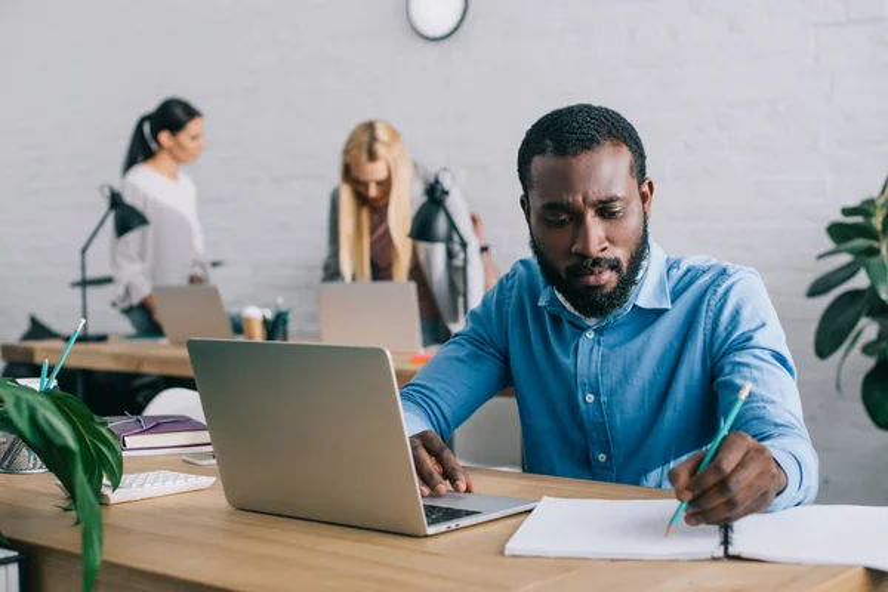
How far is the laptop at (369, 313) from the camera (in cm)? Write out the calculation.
Edges: (318, 317), (420, 318)
Real span ≈ 30.1 cm
Apparent span = √((420 - 318)² + (318 - 317)²) = 102 px
Focal length ≈ 1110 px
Distance from the camera = focal length × real span / apparent span = 1110 × 30.1 / 102 = 327.6 cm
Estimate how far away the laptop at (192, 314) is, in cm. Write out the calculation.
Edges: (156, 314), (228, 314)
Real span ≈ 24.6 cm
Apparent span = 228 - 156 = 72 px
Distance from the camera = focal length × real span / apparent span = 1110 × 24.6 / 72 = 379.2 cm
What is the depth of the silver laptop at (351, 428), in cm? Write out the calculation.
Edges: (220, 480), (533, 500)
Real span ≈ 33.9 cm
Apparent span = √((533 - 220)² + (500 - 480)²) = 314 px
Distance from the camera = focal length × real span / apparent span = 1110 × 33.9 / 314 = 119.8 cm
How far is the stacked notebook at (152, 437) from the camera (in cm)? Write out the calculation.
Edges: (115, 434), (209, 432)
Real span ≈ 15.2 cm
Apparent span = √((209 - 115)² + (434 - 432)²) = 94 px
Distance from the camera = focal length × real span / apparent span = 1110 × 15.2 / 94 = 179.5 cm
